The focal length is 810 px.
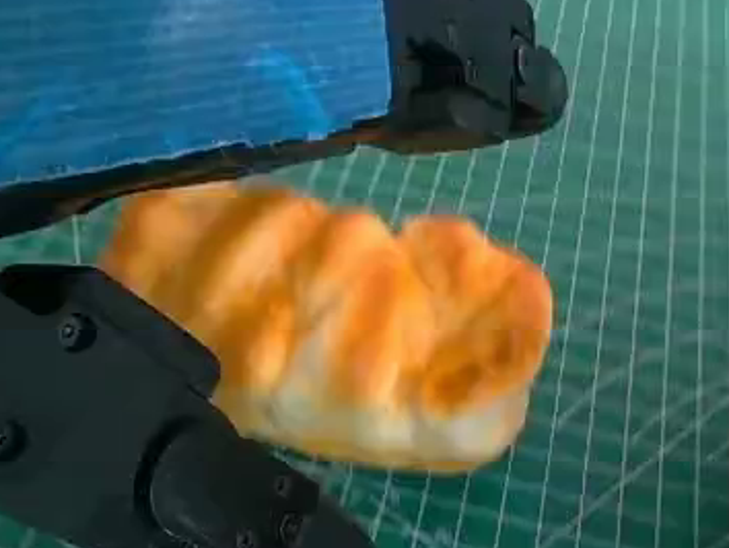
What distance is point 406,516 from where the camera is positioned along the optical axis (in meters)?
0.192

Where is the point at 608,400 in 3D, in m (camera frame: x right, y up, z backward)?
(0.065, -0.033, -0.211)

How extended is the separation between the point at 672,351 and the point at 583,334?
0.082 feet

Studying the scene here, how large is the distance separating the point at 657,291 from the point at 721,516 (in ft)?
0.220

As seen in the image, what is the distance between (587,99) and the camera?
0.280 m

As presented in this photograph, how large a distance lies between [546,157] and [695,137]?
5.5cm

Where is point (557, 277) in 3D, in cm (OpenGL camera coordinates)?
(5.7, -0.1, -23.5)

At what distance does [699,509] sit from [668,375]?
3.7 cm

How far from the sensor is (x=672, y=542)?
0.622 feet

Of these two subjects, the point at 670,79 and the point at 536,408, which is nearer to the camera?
the point at 536,408

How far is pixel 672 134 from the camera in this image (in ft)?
0.892

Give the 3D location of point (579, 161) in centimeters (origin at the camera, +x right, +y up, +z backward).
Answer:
(7.1, 3.7, -26.2)

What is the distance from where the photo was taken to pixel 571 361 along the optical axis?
0.716 feet

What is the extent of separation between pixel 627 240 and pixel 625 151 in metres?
0.038

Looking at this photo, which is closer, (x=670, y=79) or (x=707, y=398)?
(x=707, y=398)

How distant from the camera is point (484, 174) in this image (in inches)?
10.13

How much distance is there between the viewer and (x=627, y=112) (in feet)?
0.910

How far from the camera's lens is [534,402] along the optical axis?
0.210m

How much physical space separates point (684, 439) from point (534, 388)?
0.041 meters

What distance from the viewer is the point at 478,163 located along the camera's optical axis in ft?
0.852
